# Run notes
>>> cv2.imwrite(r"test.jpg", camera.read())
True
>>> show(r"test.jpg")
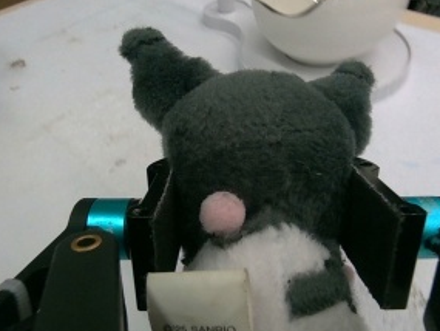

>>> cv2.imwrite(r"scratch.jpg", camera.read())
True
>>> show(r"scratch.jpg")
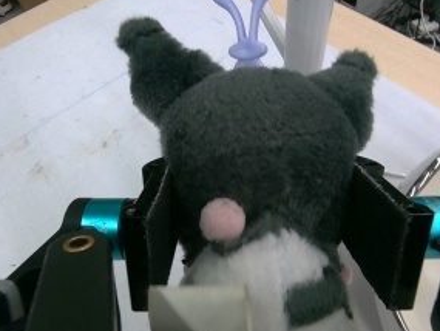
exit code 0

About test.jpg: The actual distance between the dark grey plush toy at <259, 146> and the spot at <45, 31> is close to 488 mm.
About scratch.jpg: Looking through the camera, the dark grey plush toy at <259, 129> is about 70 mm away.
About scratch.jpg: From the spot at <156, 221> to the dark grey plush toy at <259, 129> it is 30 mm.
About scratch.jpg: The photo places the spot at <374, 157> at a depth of 220 mm.
